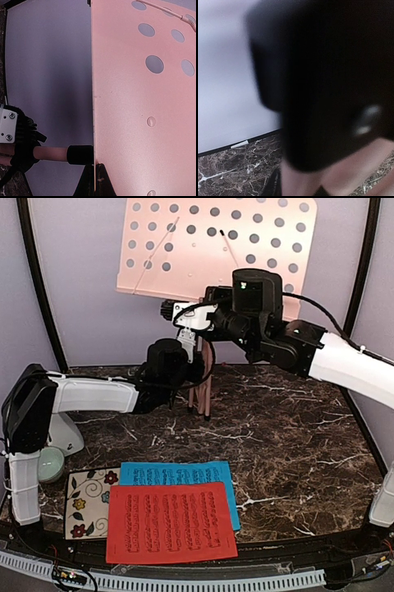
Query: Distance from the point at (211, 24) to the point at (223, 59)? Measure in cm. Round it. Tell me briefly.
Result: I get 9 centimeters.
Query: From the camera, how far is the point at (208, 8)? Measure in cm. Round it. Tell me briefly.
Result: Around 23 centimeters.
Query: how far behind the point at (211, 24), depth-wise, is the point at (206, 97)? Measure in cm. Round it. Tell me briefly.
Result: The point at (206, 97) is farther by 7 centimeters.
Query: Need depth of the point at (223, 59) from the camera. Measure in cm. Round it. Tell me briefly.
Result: It's roughly 30 centimeters from the lens.
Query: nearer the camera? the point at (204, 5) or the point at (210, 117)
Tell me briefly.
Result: Going with the point at (204, 5).
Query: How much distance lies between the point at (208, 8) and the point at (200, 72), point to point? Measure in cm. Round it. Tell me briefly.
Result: Straight line: 16 centimeters.
